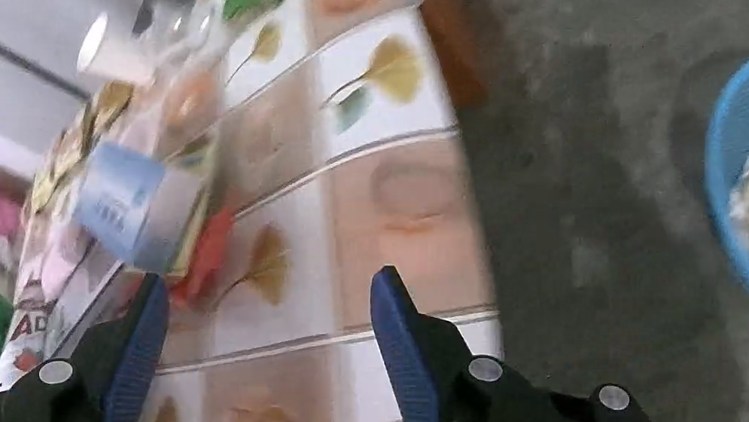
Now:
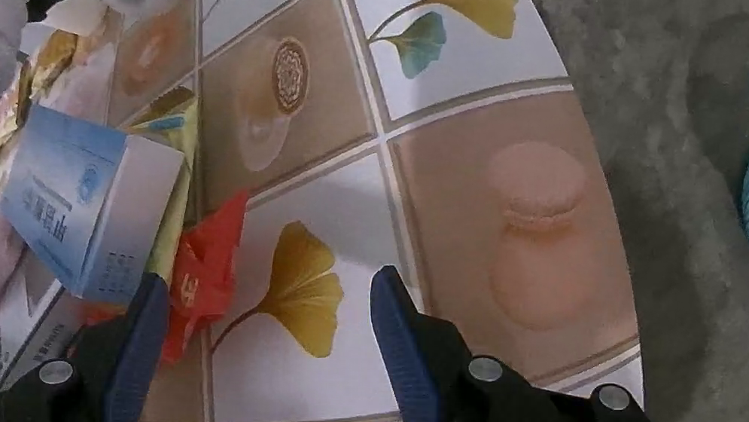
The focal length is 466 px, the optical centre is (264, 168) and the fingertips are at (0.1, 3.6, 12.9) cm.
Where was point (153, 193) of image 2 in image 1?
[180, 206]
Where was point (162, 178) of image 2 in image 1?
[187, 196]
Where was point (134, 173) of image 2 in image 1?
[168, 193]
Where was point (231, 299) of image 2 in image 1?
[223, 276]
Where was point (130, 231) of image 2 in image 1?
[164, 231]
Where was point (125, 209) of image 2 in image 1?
[161, 217]
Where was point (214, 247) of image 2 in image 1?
[214, 236]
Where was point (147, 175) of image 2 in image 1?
[177, 194]
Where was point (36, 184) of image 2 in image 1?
[103, 196]
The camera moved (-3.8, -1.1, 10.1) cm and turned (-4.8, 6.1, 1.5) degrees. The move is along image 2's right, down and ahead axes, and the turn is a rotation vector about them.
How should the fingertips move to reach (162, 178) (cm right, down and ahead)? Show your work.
Match in image 1: (187, 196)
Lens distortion: small
Corrected for the turn = (187, 196) rotated by (4.8, -6.1, -1.5) degrees = (135, 160)
Disparity in x = 135 - 162 = -27 px
Pixels from centre = 135 - 264 = -129 px
Depth = (focal length × move right - pixels from centre × move ahead) / disparity = (466 × (-3.8) - (-129) × 10.1) / (-27) = (-1770.8 - (-1302.9)) / (-27) = -467.9 / (-27) = 17.3 cm
Right of the camera = (x - centre x) × depth / focal length = (162 - 264) × 17.3 / 466 = -3.8 cm
Down from the camera = (y - centre y) × depth / focal length = (178 - 168) × 17.3 / 466 = 0.4 cm
From the fingertips = (right, down, depth) - fingertips = (-3.8, 0.4, 17.3) - (0.1, 3.6, 12.9) = (-3.9, -3.2, 4.4) cm
Between the fingers? no
